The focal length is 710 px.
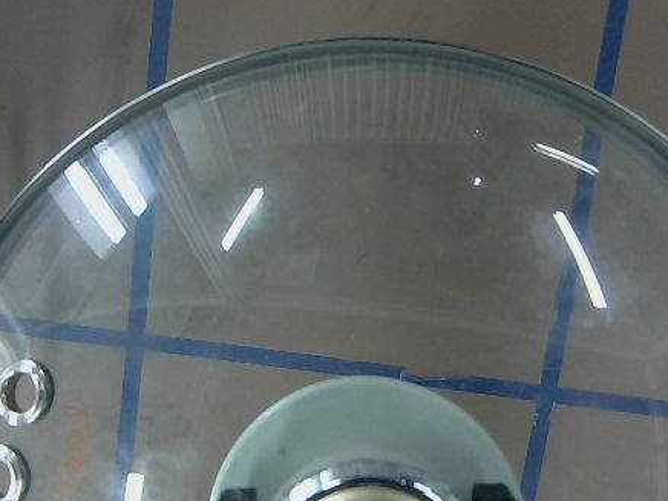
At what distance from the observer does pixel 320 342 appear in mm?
390

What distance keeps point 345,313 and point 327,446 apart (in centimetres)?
22.8

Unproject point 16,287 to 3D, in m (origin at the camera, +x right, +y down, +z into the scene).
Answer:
(-0.095, 0.011, 0.209)

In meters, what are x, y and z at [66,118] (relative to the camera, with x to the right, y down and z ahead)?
(-0.145, -0.072, 0.382)

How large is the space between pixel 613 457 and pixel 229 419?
0.214 metres

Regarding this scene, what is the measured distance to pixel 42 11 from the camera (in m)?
0.373

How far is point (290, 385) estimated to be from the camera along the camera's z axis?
1.286 feet

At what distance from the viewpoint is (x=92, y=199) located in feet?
0.696

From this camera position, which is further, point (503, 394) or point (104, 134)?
point (503, 394)

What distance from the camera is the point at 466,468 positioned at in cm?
15.0

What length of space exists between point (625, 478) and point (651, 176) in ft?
0.756

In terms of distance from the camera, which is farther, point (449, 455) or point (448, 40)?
point (448, 40)

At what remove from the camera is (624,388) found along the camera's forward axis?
37.5 cm

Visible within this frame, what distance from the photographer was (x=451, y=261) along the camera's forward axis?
363mm

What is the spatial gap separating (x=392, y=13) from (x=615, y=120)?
0.665ft

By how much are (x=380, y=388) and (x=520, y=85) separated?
100 millimetres

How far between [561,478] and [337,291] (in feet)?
0.579

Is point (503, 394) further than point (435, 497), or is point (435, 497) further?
point (503, 394)

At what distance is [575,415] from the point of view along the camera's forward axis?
1.339ft

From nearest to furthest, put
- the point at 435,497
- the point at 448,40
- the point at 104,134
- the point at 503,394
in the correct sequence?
1. the point at 435,497
2. the point at 104,134
3. the point at 448,40
4. the point at 503,394

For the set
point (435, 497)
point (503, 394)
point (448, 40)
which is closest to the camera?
point (435, 497)

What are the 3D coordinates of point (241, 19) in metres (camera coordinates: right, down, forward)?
(-0.049, -0.122, 0.374)

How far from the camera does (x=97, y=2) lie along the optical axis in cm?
37.2
